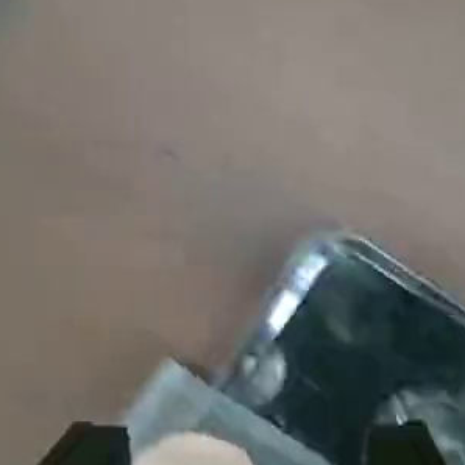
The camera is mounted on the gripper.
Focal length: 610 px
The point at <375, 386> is 0.0 centimeters above the table.
